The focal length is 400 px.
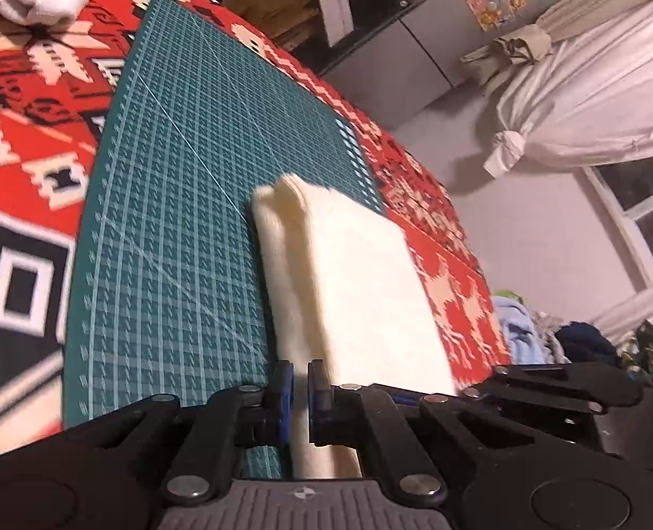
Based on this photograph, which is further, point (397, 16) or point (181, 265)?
point (397, 16)

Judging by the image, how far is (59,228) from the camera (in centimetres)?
13.0

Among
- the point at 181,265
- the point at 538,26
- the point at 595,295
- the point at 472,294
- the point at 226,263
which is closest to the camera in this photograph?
the point at 181,265

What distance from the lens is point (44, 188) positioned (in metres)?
0.130

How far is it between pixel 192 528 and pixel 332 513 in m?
0.022

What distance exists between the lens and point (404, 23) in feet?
4.604

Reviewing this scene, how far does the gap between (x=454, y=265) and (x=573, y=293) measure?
1.009m

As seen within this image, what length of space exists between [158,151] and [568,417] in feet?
0.781

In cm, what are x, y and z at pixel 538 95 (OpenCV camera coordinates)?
(90.4, -72.1, 138.2)

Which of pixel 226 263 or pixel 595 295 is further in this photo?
pixel 595 295

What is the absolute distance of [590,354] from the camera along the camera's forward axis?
891 millimetres

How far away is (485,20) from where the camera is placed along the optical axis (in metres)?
1.387

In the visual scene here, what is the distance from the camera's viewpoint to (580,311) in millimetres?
1201

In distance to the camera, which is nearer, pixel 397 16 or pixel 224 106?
pixel 224 106

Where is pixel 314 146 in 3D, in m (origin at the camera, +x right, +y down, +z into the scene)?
(-0.010, -0.111, 0.359)

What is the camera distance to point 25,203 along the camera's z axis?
0.121 metres

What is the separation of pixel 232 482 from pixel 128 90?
217mm

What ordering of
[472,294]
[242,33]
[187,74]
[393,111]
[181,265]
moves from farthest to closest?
[393,111] → [472,294] → [242,33] → [187,74] → [181,265]

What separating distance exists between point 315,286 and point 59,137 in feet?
0.468

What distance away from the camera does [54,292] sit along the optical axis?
0.118m

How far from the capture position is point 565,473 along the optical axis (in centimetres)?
5.3

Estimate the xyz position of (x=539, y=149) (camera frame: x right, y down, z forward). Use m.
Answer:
(0.857, -0.464, 1.365)

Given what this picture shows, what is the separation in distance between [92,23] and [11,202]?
162 millimetres
